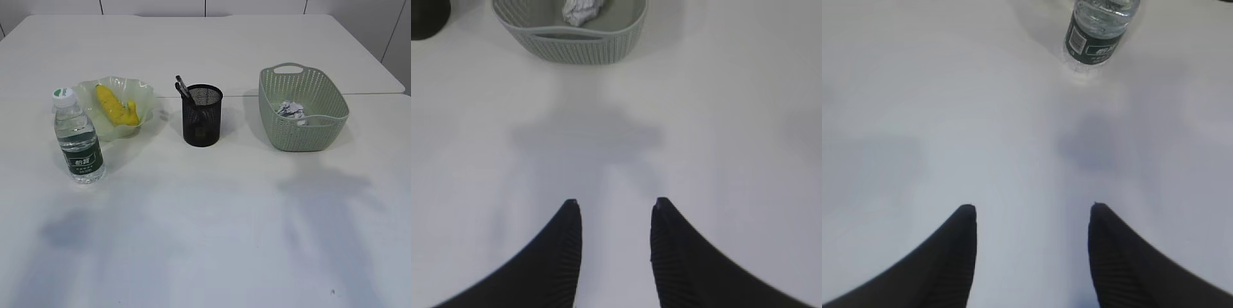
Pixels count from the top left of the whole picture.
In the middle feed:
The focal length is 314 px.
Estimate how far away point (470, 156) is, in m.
0.358
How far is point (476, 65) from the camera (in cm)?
37.9
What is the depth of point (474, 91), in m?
0.372
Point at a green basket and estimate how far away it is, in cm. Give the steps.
Position in the image: (572, 44)
Endpoints: (509, 32), (641, 32)
Apparent size = 641 - 509 = 132 px
Real size: about 12.7 cm
Depth = focal length * real size / apparent size = 314 * 12.7 / 132 = 30.2 cm
